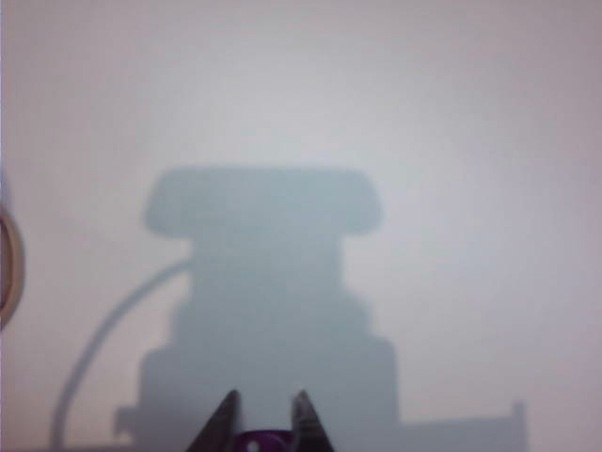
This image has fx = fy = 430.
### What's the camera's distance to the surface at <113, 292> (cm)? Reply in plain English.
The surface at <113, 292> has a depth from the camera of 15.1 cm.

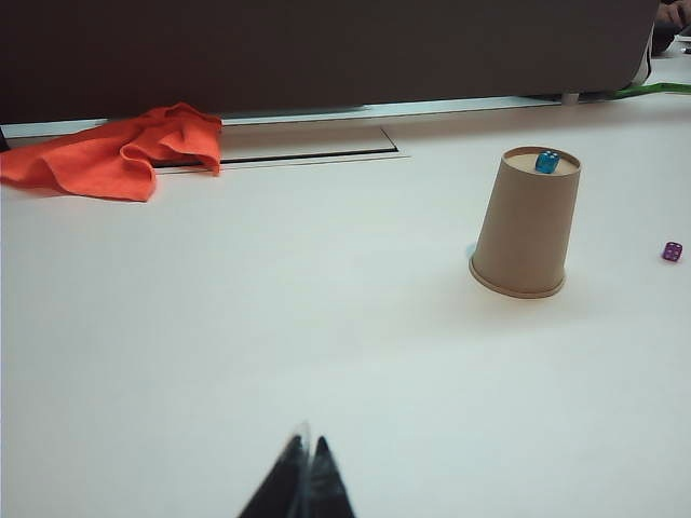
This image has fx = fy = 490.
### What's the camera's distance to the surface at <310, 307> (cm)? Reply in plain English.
The surface at <310, 307> has a depth from the camera of 35.3 cm.

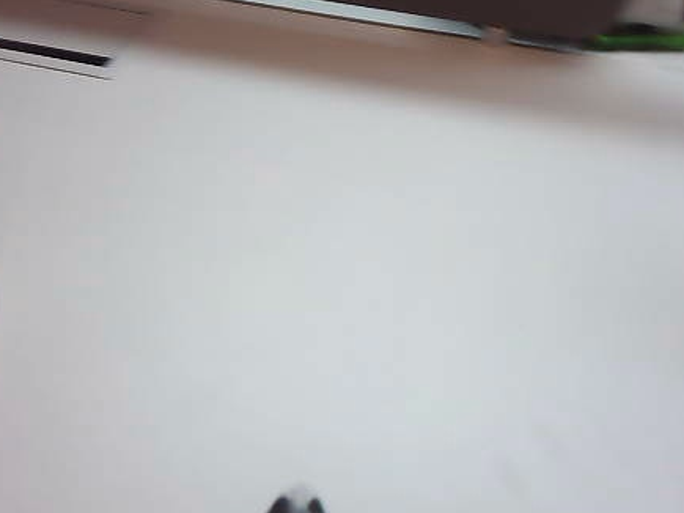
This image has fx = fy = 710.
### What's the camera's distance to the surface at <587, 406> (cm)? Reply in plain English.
The surface at <587, 406> has a depth from the camera of 39.6 cm.

